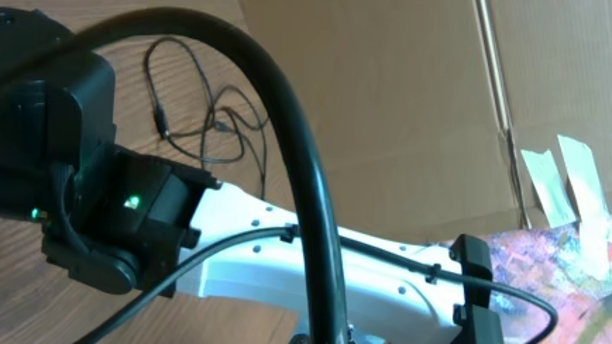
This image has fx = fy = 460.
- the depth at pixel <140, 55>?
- about 60.8 centimetres
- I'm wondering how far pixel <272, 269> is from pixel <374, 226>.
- about 75.1 centimetres
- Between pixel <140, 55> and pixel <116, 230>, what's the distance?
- about 40.5 centimetres
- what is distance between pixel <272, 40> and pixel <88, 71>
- about 72.0 centimetres
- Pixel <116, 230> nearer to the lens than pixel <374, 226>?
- yes
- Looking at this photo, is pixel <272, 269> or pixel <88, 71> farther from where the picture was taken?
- pixel <272, 269>
